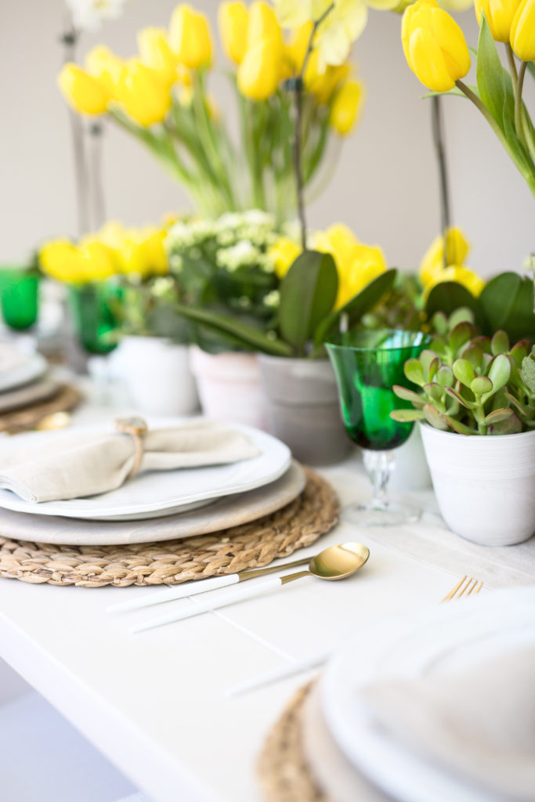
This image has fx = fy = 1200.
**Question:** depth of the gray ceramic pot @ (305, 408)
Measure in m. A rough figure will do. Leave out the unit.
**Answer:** 1.04

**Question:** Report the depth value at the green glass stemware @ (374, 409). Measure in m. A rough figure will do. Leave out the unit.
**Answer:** 0.91

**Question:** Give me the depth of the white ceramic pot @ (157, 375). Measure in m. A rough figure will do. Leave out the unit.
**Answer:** 1.24

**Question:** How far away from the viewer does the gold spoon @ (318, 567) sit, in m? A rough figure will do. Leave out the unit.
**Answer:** 0.84

